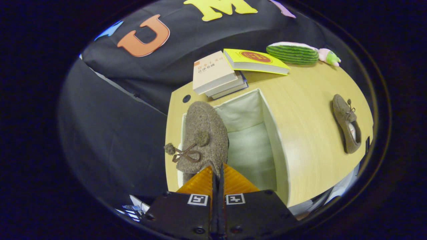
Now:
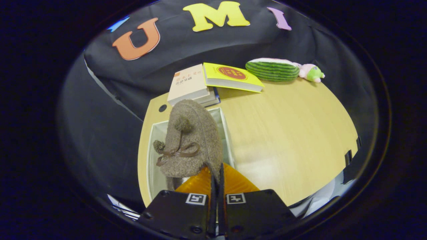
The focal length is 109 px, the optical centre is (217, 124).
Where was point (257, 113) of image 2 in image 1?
[288, 96]
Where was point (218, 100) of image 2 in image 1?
[246, 84]
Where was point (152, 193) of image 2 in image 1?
hidden
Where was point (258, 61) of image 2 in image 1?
[278, 44]
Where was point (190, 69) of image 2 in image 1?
[210, 57]
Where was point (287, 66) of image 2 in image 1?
[307, 49]
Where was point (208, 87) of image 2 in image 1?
[235, 71]
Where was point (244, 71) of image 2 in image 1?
[267, 55]
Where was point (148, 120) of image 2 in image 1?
[173, 113]
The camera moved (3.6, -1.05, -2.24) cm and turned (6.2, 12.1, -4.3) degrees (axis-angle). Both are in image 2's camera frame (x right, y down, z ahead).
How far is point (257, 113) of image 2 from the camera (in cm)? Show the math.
Match in image 1: (288, 96)
Lens distortion: too large to triangulate
Depth by eye ≈ 40.4 cm
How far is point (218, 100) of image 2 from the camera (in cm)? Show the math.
Match in image 1: (246, 84)
Lens distortion: too large to triangulate
Depth by eye ≈ 46.7 cm
